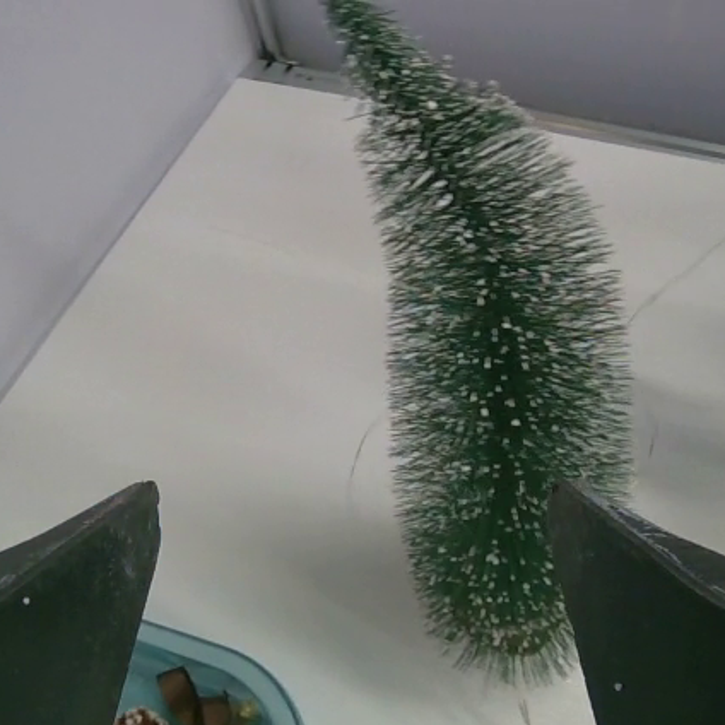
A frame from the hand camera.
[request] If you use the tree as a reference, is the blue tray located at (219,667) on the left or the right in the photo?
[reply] left
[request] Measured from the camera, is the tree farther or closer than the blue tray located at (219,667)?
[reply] closer
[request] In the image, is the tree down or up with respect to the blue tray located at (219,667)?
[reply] up
